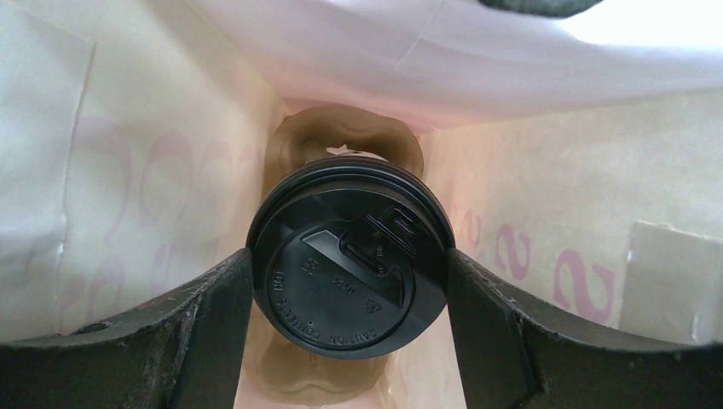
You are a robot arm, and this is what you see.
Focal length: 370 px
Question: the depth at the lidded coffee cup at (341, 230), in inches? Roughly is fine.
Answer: Estimated at 5 inches.

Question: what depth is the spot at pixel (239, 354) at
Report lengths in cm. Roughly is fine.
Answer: I'd estimate 12 centimeters.

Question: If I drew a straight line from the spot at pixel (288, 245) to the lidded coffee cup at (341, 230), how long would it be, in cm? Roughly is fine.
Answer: Straight line: 2 centimeters.

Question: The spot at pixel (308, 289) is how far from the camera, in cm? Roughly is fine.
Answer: That's 14 centimeters.

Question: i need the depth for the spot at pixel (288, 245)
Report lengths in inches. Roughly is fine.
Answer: 5 inches from the camera.

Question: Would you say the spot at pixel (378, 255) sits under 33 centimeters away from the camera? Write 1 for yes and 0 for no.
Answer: 1

